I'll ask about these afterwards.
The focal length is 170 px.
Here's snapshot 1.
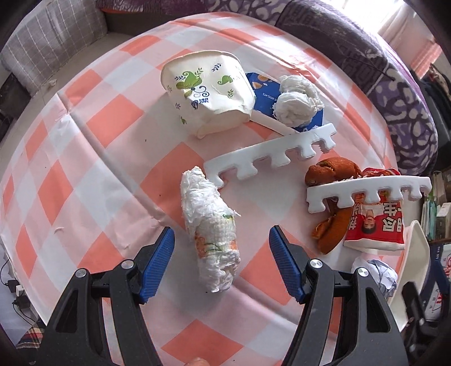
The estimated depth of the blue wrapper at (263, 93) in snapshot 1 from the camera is 6.1 inches.
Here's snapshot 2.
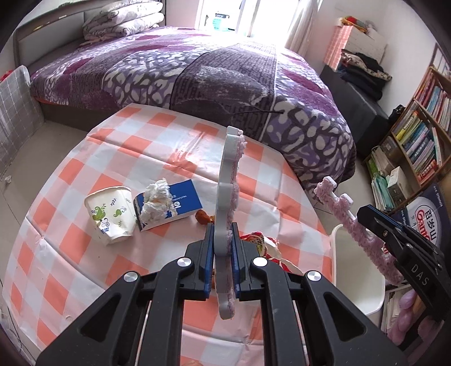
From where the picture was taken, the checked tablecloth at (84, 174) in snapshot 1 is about 5.3 inches away.
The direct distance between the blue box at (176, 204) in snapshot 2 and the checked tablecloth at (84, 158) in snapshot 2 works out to 9.6 inches.
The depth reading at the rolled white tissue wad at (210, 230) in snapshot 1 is 4.1 inches.
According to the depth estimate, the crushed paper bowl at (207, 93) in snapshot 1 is 4.9 inches from the camera.
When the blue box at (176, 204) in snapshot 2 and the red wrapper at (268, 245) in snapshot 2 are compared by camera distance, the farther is the blue box.
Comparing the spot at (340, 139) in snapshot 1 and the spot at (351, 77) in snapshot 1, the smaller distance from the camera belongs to the spot at (340, 139) in snapshot 1.
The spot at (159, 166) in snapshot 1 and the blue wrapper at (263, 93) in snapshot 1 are 4.9 inches apart.
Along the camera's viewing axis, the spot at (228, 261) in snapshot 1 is 4.0 inches out.
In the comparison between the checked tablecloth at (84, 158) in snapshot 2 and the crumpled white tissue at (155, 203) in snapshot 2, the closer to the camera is the crumpled white tissue.
